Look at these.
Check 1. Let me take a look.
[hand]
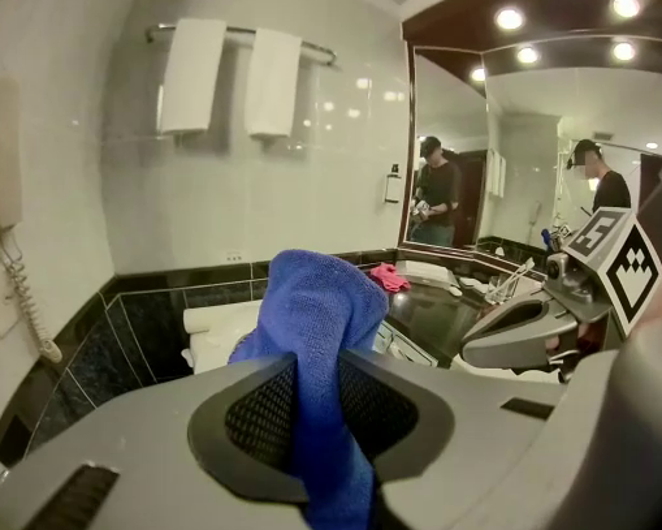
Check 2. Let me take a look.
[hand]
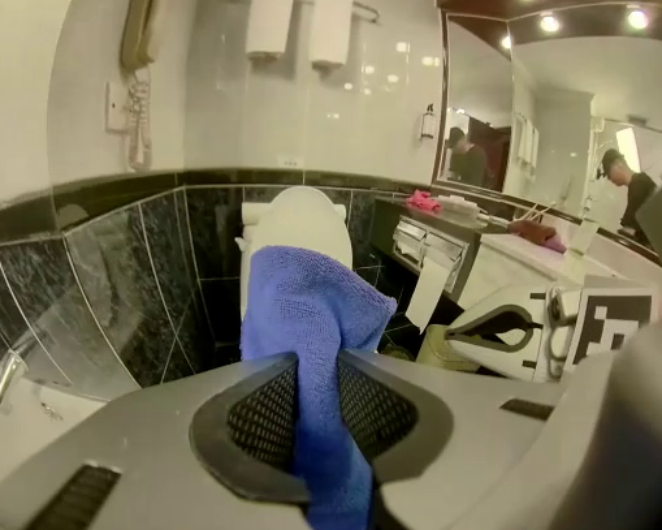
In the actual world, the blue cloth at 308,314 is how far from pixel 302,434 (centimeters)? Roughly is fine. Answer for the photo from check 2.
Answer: The distance is about 7 cm.
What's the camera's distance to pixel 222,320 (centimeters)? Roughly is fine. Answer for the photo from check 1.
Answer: That's 46 cm.
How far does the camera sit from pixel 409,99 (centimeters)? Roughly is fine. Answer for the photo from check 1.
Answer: That's 74 cm.
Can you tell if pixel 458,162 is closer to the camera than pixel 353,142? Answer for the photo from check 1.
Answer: no
